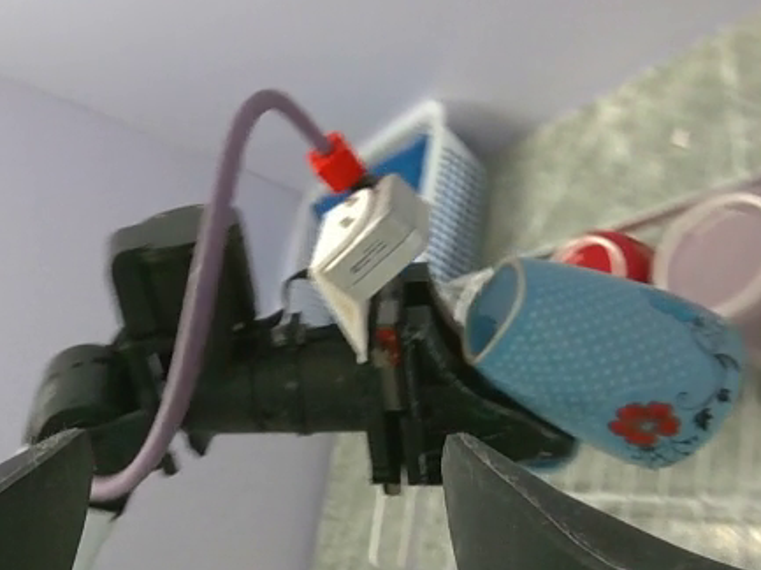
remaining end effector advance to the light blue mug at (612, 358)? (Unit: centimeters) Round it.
Still 11 centimeters.
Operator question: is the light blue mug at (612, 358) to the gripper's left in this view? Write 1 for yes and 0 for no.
0
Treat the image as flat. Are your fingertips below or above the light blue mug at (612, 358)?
The fingertips appear below the light blue mug at (612, 358) in the image.
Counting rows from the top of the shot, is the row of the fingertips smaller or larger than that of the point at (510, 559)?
The row number is smaller for the fingertips.
